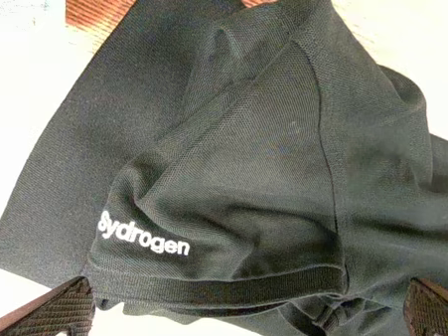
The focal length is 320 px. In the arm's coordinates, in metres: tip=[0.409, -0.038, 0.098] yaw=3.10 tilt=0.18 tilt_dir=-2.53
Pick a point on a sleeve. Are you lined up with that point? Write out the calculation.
Sleeve: at (230, 199)
Spot straight below the gripper: (225, 181)
Offset right in the image ≈ 0.003 m
Offset up in the image ≈ -0.012 m
Image right, in the arm's axes = (cos(yaw), sin(yaw)) = (cos(3.10), sin(3.10)) = (-0.999, 0.042)
Image up, in the arm's axes = (-sin(yaw), cos(yaw)) = (-0.042, -0.999)
Move = offset right · image right + offset up · image up = 0.003 · (-0.999, 0.042) + (-0.012) · (-0.042, -0.999) = (-0.002, 0.012) m
New position = tip + move = (0.409, -0.038) + (-0.002, 0.012) = (0.407, -0.026) m
Distance to move = √((-0.002)² + 0.012²) = 0.012 m
Lined up (within 0.02 m)? 0.012 < 0.02, so yes
